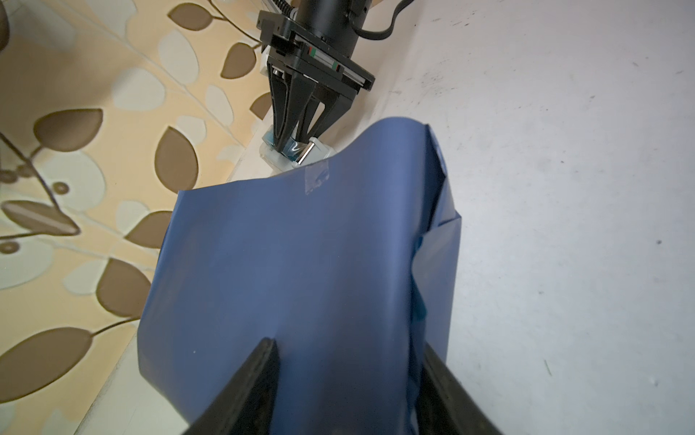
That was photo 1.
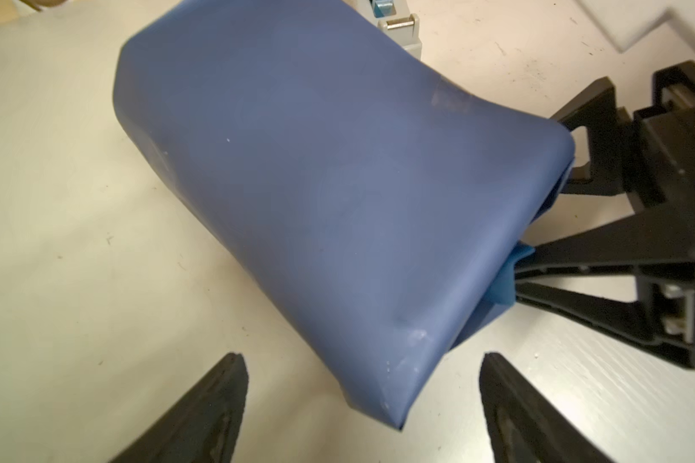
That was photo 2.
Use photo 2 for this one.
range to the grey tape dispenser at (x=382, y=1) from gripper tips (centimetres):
28
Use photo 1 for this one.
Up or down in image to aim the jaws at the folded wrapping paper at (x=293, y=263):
up
